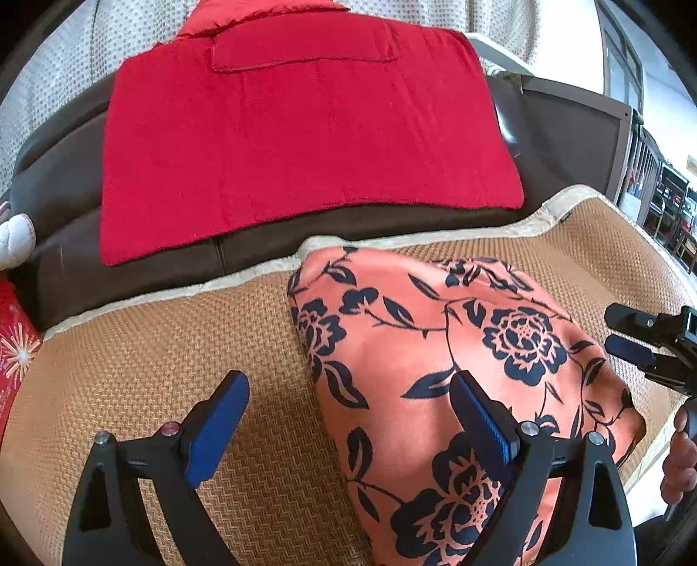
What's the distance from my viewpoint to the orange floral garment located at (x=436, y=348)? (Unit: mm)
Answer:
roughly 154mm
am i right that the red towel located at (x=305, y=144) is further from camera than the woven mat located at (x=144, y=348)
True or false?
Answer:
true
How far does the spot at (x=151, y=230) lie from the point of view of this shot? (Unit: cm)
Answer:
roughly 33.4cm
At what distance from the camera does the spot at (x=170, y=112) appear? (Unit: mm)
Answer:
roughly 308mm
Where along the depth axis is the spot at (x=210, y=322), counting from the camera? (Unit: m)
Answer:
roughly 0.283m
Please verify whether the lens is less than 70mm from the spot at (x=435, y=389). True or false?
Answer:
false
